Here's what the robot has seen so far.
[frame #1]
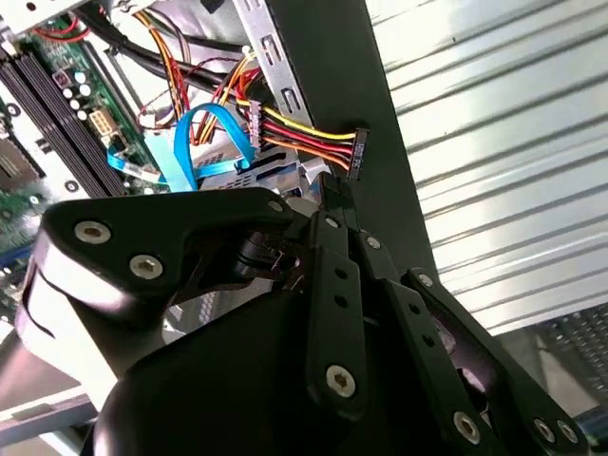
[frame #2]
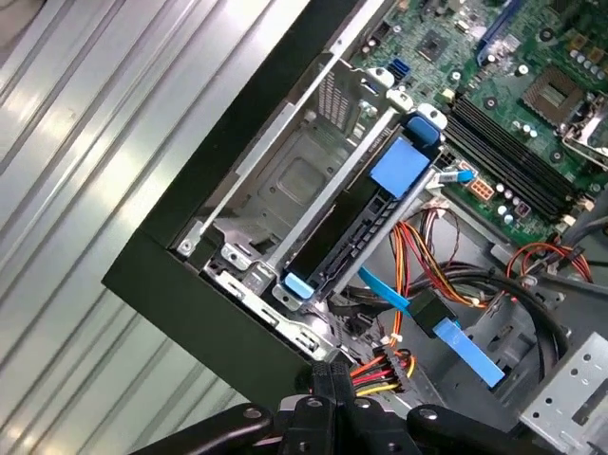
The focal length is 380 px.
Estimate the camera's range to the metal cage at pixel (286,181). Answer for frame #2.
13.9 inches

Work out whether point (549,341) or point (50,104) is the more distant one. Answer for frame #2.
Point (50,104)

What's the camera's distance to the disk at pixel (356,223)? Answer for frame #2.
8.0 inches

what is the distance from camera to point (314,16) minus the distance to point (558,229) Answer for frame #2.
-6.0 inches

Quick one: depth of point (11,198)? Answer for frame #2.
14.5 inches

